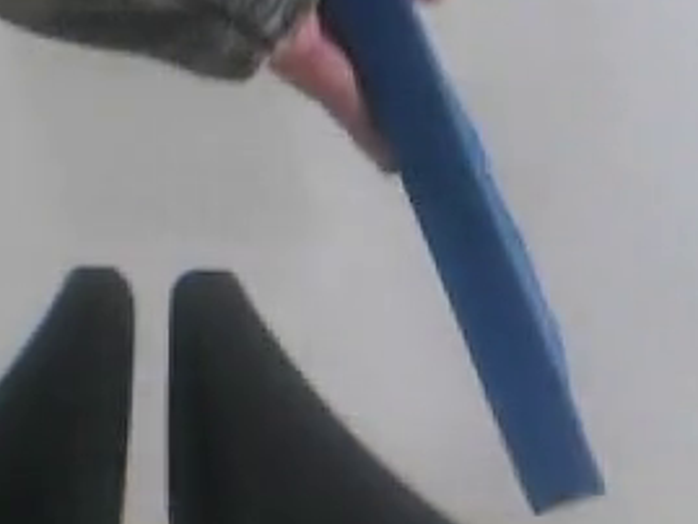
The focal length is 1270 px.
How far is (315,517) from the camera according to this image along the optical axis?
0.077 metres

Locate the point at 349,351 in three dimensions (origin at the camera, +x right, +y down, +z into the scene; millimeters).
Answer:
(-1, 47, 707)

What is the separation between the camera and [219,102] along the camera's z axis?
2.074 ft

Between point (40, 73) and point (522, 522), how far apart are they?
376mm

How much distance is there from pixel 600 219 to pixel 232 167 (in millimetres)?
193

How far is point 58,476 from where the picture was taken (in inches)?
3.10

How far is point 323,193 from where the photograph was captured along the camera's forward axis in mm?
664

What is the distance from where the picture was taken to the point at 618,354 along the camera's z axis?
0.729 meters

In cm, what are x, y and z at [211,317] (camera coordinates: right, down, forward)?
(-1.1, 0.5, 10.7)

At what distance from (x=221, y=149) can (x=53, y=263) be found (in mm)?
106

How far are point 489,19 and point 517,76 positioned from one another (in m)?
0.035

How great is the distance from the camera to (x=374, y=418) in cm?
72.8

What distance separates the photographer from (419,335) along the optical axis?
2.332ft

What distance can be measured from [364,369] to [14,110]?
0.778ft

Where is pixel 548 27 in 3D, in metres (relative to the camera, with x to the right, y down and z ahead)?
(0.097, -0.114, 0.630)

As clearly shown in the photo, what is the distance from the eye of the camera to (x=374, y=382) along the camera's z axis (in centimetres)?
71.8

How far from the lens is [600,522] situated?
0.779 meters
